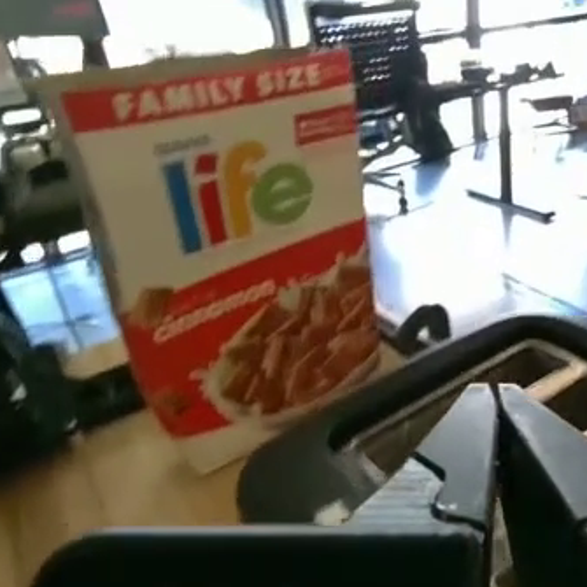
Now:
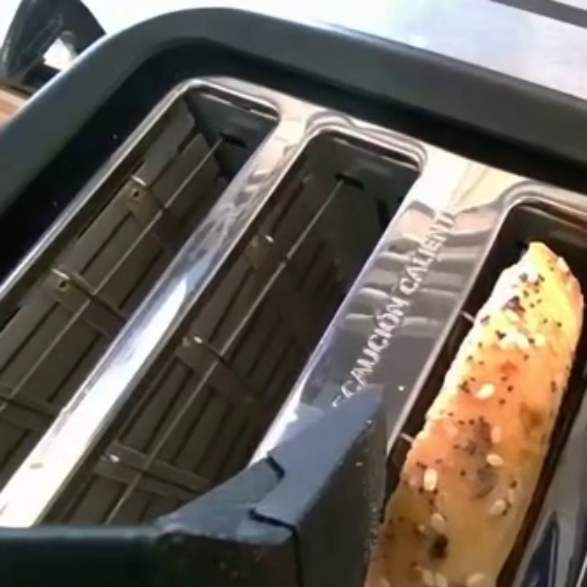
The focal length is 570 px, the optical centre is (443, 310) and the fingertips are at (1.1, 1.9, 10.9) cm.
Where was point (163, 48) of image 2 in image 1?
[520, 327]
